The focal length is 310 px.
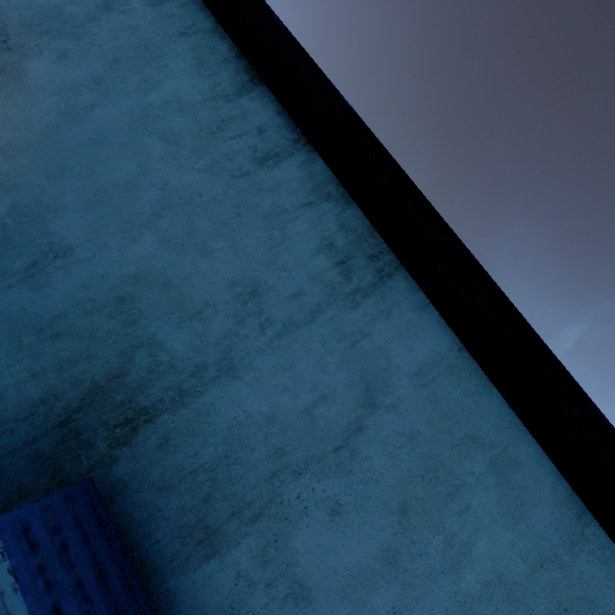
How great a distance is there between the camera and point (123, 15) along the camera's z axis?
1702 mm

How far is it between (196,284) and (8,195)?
36.4 inches

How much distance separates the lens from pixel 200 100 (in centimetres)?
159

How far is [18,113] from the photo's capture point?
4.81 feet

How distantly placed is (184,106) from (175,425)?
153 cm

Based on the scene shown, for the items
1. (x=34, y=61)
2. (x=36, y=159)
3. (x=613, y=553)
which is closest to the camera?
(x=613, y=553)

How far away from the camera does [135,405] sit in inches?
45.7

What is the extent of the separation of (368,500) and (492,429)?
59 cm

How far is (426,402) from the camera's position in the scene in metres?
1.27

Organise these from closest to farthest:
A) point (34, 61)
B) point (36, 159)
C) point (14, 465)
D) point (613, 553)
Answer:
point (14, 465)
point (613, 553)
point (36, 159)
point (34, 61)

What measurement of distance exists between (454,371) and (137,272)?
1.41m

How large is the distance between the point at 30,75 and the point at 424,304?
7.31 feet

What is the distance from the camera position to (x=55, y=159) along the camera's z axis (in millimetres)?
1415

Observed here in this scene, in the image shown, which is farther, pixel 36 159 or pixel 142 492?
pixel 36 159

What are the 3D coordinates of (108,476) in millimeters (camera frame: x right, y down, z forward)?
(-706, 597, 1089)

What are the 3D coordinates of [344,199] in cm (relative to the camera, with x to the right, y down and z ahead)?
(18, -53, 151)

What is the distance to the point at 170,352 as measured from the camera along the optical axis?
1227 millimetres

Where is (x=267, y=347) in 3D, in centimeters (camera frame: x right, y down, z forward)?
(-16, 16, 127)

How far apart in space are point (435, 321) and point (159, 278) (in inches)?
47.9

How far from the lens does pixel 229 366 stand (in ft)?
4.05

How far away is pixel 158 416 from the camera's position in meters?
1.16

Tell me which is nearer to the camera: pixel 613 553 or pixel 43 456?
pixel 43 456

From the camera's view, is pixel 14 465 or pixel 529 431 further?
pixel 529 431
